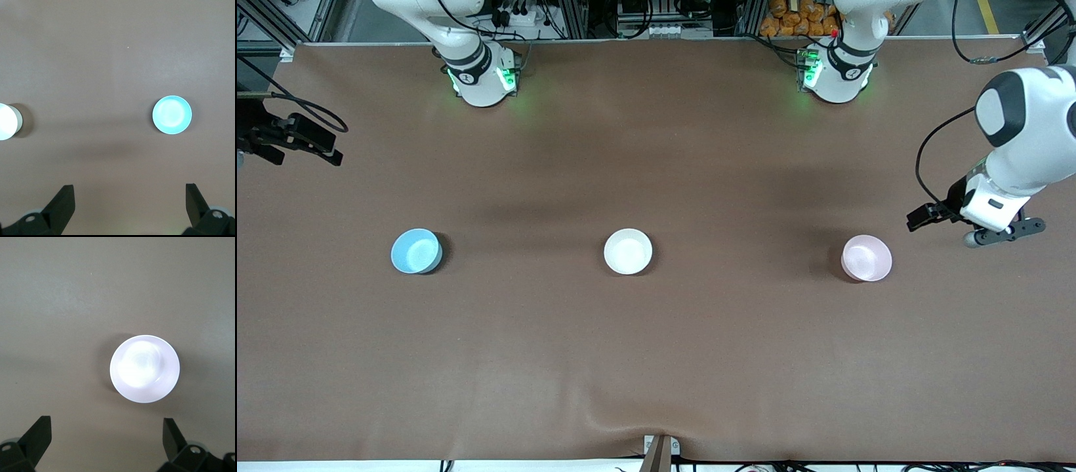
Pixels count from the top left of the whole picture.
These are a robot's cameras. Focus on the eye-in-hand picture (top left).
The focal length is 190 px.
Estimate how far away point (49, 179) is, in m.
0.662
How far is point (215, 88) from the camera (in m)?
0.601
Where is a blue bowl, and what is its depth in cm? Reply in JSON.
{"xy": [172, 114], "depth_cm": 61.8}
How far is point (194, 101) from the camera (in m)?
0.609
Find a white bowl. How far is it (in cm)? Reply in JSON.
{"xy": [1, 121], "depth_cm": 59.2}
